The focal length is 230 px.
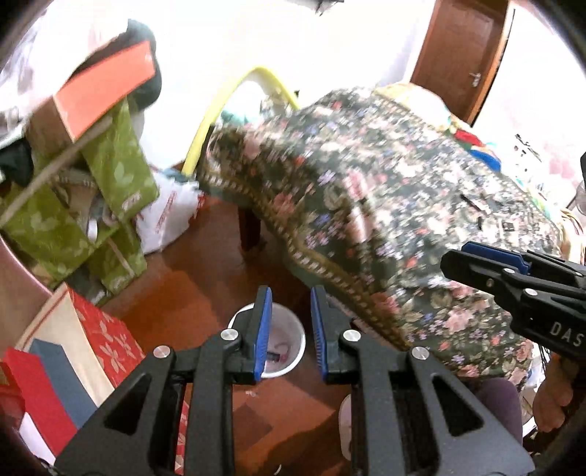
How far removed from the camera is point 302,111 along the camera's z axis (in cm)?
52.3

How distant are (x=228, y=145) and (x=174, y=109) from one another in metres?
0.57

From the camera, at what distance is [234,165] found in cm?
48.9

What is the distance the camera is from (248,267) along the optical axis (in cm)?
79.6

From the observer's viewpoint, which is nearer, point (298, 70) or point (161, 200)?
point (161, 200)

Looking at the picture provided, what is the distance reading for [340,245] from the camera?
39.8cm

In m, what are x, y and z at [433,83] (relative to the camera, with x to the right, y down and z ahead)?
(1.746, -1.902, 1.908)

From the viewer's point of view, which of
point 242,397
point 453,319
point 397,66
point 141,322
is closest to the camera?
point 453,319

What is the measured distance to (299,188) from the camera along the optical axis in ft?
1.32

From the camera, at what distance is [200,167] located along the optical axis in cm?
52.2

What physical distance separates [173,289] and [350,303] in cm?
60.3

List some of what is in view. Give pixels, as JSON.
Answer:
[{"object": "wooden door", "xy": [462, 55]}]

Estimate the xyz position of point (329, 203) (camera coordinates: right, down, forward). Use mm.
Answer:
(60, -55, 376)

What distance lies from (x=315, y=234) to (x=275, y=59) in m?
1.09

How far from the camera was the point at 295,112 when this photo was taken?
524 millimetres

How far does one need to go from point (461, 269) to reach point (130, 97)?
34.88 inches

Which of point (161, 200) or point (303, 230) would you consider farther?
point (161, 200)

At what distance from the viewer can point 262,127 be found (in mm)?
451
